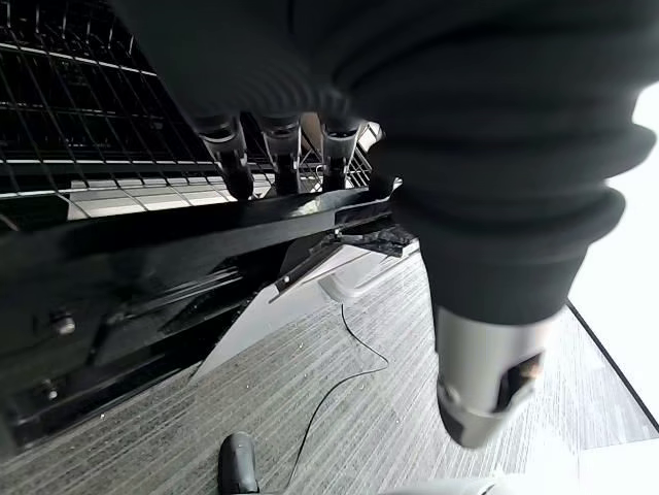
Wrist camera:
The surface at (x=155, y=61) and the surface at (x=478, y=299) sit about 8.5 cm from each other.
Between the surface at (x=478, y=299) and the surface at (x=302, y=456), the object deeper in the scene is the surface at (x=302, y=456).
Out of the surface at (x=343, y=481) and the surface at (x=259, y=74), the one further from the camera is the surface at (x=343, y=481).
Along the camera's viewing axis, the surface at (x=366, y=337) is 99.6 cm out.
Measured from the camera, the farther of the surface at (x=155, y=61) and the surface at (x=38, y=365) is the surface at (x=38, y=365).
